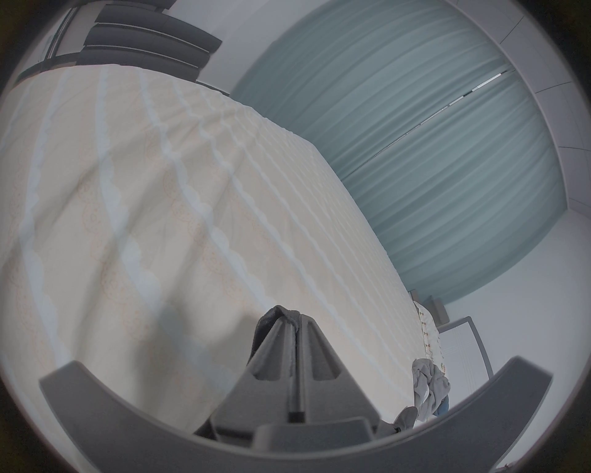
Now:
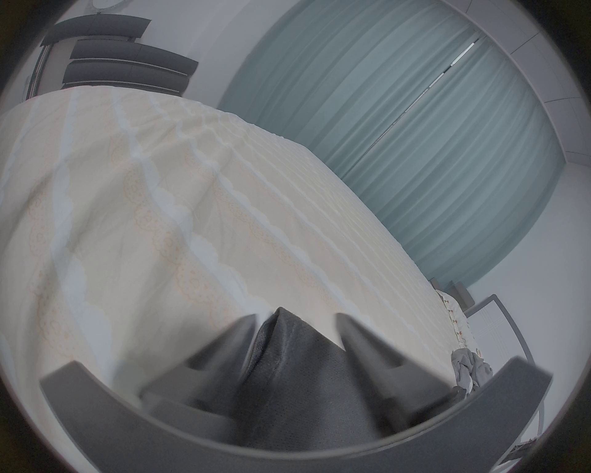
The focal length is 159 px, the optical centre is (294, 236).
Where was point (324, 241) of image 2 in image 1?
[309, 241]
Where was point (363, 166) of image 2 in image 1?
[366, 171]
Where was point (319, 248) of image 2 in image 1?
[304, 246]
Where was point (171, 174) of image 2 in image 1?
[196, 174]
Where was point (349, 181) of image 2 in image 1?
[350, 183]
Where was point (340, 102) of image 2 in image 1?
[355, 105]
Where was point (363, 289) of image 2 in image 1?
[334, 284]
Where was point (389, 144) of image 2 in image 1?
[395, 155]
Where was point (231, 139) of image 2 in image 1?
[245, 138]
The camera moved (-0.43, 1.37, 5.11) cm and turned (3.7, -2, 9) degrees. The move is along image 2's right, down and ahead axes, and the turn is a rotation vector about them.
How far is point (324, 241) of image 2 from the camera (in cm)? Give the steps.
Match in image 1: (309, 241)
Lens distortion: small
Corrected for the turn = (309, 241) rotated by (-3.7, 2, -9) degrees = (316, 248)
Parallax in x = 316 - 324 = -8 px, too small to triangulate
Estimated depth ≈ 22.8 cm
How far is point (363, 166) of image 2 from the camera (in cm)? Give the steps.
Match in image 1: (366, 171)
Lens distortion: too large to triangulate
Estimated depth ≈ 114.9 cm
